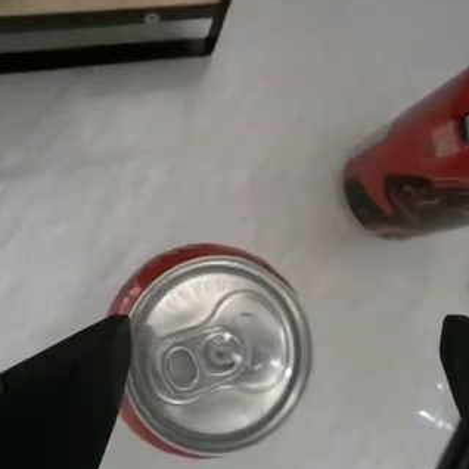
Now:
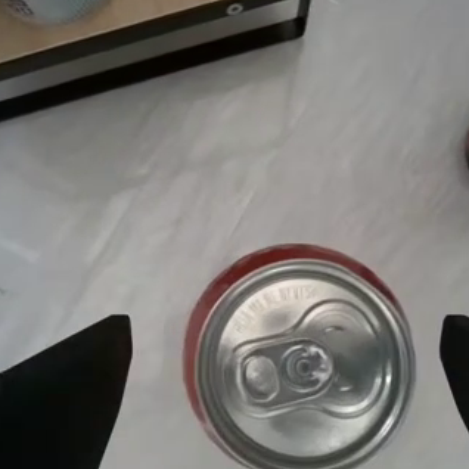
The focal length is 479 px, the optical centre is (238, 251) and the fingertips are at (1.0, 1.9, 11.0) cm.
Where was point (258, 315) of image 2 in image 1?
[177, 308]
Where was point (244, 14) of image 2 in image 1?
[159, 24]
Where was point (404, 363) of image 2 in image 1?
[304, 346]
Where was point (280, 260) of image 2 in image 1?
[195, 256]
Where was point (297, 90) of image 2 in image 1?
[199, 104]
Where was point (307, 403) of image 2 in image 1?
[224, 384]
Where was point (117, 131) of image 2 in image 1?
[13, 116]
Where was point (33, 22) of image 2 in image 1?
out of view
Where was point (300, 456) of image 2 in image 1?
[217, 433]
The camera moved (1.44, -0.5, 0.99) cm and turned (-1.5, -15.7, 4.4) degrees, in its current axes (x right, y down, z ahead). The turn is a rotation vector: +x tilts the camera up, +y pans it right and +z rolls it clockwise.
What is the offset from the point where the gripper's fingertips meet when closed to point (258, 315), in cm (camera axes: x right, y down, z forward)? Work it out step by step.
Same point in image 1: (177, 308)
Lens distortion: small
Corrected for the turn = (177, 308) rotated by (1.5, 15.7, -4.4) degrees = (313, 295)
Disparity in x = 313 - 258 = 55 px
Pixels from centre = 313 - 238 = 75 px
Depth = (focal length × move right - pixels from centre × move ahead) / disparity = (479 × 1.44 - 75 × 0.99) / 55 = (689.76 - 74.25) / 55 = 615.51 / 55 = 11.2 cm
Right of the camera = (x - centre x) × depth / focal length = (258 - 238) × 11.2 / 479 = 0.5 cm
Down from the camera = (y - centre y) × depth / focal length = (315 - 251) × 11.2 / 479 = 1.5 cm
Offset = (right, down, depth) - fingertips = (0.5, 1.5, 11.2) - (1.0, 1.9, 11.0) = (-0.5, -0.4, 0.2) cm
Between the fingers? yes
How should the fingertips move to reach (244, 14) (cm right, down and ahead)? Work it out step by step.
Same point in image 1: (159, 24)
Lens distortion: small
Corrected for the turn = (159, 24) rotated by (1.5, 15.7, -4.4) degrees = (273, 13)
Disparity in x = 273 - 244 = 29 px
Pixels from centre = 273 - 238 = 35 px
Depth = (focal length × move right - pixels from centre × move ahead) / disparity = (479 × 1.44 - 35 × 0.99) / 29 = (689.76 - 34.65) / 29 = 655.11 / 29 = 22.6 cm
Right of the camera = (x - centre x) × depth / focal length = (244 - 238) × 22.6 / 479 = 0.3 cm
Down from the camera = (y - centre y) × depth / focal length = (14 - 251) × 22.6 / 479 = -11.2 cm
Offset = (right, down, depth) - fingertips = (0.3, -11.2, 22.6) - (1.0, 1.9, 11.0) = (-0.7, -13.1, 11.6) cm
Between the fingers? no
